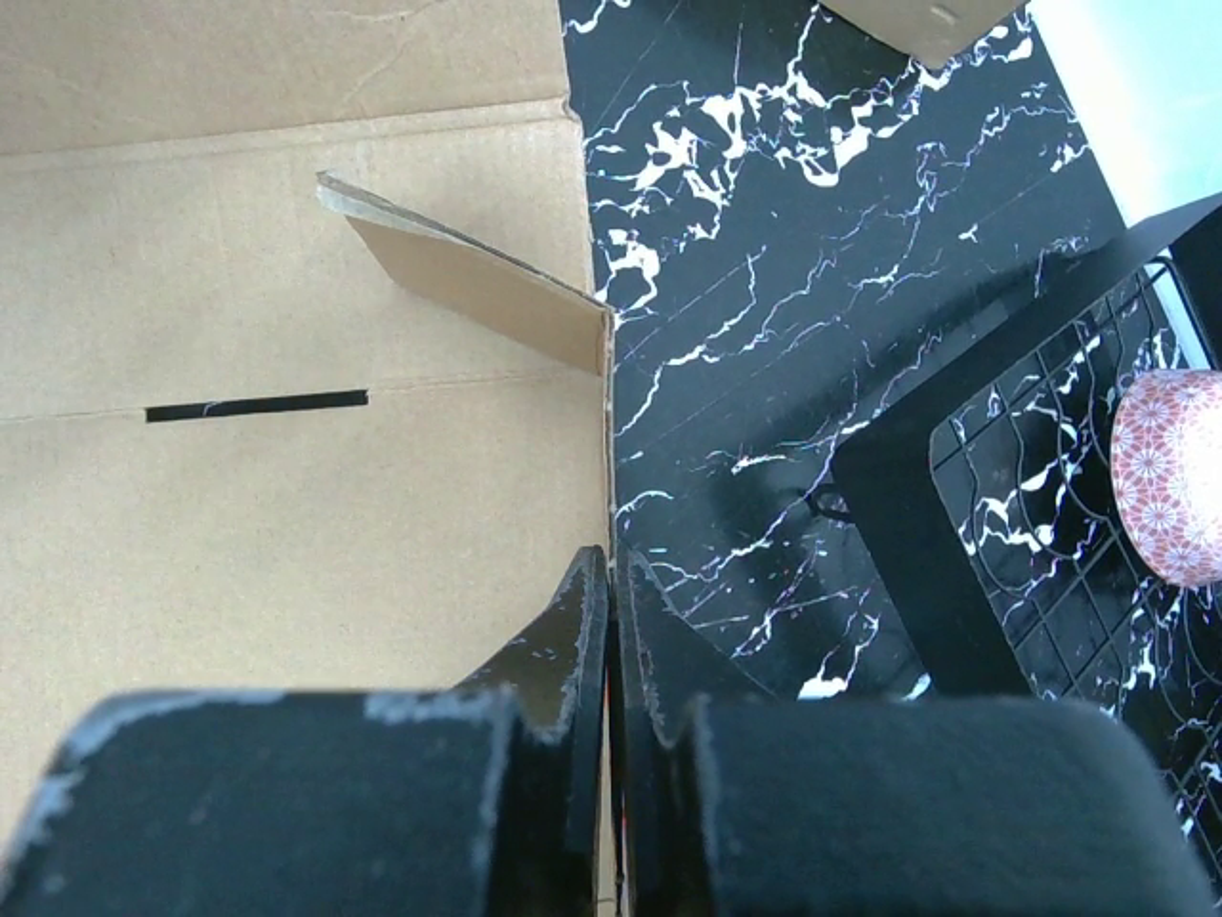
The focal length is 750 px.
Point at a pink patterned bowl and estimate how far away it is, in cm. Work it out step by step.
Location: (1169, 419)
Edge pixels: (1166, 371), (1166, 579)
Size in pixels = 579 - 371 = 208 px
Actual size ≈ 10.6 cm
Distance = focal length × actual size / size in pixels = 750 × 10.6 / 208 = 38.2 cm
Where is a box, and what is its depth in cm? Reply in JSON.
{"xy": [358, 545], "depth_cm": 19.3}
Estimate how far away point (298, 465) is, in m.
0.194
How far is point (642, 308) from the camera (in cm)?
29.3
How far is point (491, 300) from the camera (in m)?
0.177
